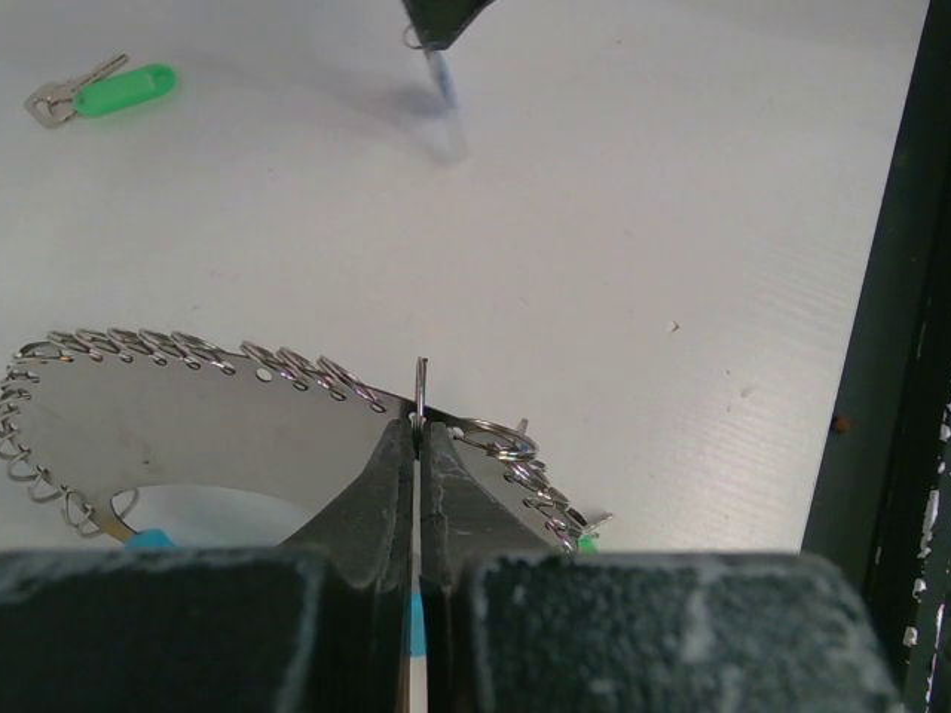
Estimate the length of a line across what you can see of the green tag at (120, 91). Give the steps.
Real span: about 4.9 cm
Endpoints: (74, 106), (175, 74)
Span in pixels = sqrt((175 - 74)^2 + (106 - 74)^2) = 106 px
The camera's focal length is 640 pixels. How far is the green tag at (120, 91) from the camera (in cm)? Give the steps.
Distance = focal length * real span / span in pixels = 640 * 4.9 / 106 = 29.6 cm
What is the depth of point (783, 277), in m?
0.276
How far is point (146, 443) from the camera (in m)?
0.173
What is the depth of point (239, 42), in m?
0.318
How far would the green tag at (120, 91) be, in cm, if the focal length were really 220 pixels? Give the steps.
Distance = focal length * real span / span in pixels = 220 * 4.9 / 106 = 10.2 cm
